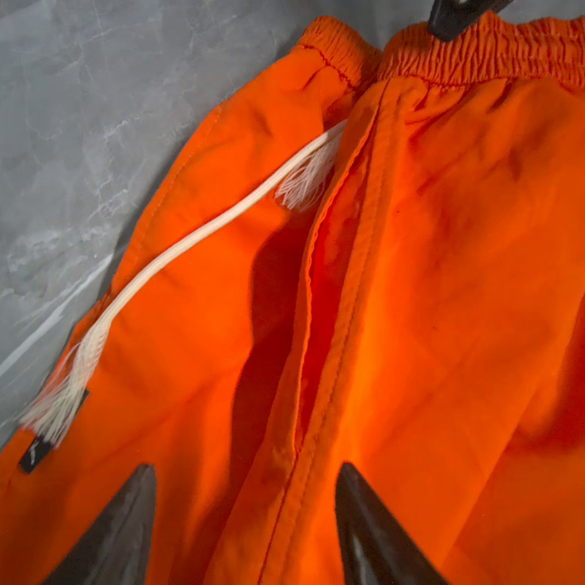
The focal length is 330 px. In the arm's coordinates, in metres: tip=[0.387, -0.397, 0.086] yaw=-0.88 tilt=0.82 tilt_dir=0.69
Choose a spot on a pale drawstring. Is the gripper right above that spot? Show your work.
Pale drawstring: at (50, 413)
Spot straight below the gripper: (244, 463)
Gap right in the image ≈ -0.089 m
Gap up in the image ≈ 0.021 m
Image right, in the arm's axes = (cos(yaw), sin(yaw)) = (cos(-0.88), sin(-0.88)) = (0.637, -0.771)
Image up, in the arm's axes = (-sin(yaw), cos(yaw)) = (0.771, 0.637)
Move = gap right * image right + gap up * image up = -0.089 * (0.637, -0.771) + 0.021 * (0.771, 0.637) = (-0.041, 0.082) m
New position = tip + move = (0.387, -0.397) + (-0.041, 0.082) = (0.346, -0.315) m
Distance to move = sqrt((-0.041)^2 + 0.082^2) = 0.092 m
Lined up (within 0.02 m)? 0.092 >= 0.02, so no
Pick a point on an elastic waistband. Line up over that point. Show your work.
Elastic waistband: at (570, 51)
Spot straight below the gripper: (244, 463)
Gap right in the image ≈ 0.174 m
Gap up in the image ≈ 0.191 m
Image right, in the arm's axes = (cos(yaw), sin(yaw)) = (cos(-0.88), sin(-0.88)) = (0.637, -0.771)
Image up, in the arm's axes = (-sin(yaw), cos(yaw)) = (0.771, 0.637)
Move = gap right * image right + gap up * image up = 0.174 * (0.637, -0.771) + 0.191 * (0.771, 0.637) = (0.258, -0.012) m
New position = tip + move = (0.387, -0.397) + (0.258, -0.012) = (0.645, -0.409) m
Distance to move = sqrt(0.258^2 + (-0.012)^2) = 0.258 m
Lined up before the move (within 0.02 m)? 0.258 >= 0.02, so no
